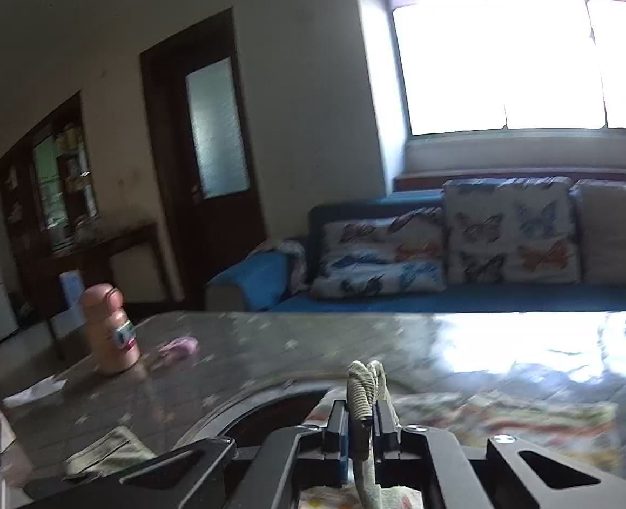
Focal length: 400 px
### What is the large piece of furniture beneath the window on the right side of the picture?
It is a blue sofa with patterned cushions on it.

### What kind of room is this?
A living room

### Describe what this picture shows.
A black gripper holds a piece of striped cloth over a shiny table with a pink bottle on it, with a blue sofa, a bright window and a dark wooden door behind.

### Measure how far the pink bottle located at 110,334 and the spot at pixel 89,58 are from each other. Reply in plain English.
The real-world distance between the pink bottle located at 110,334 and the spot at pixel 89,58 is approximately 3242 millimeters.

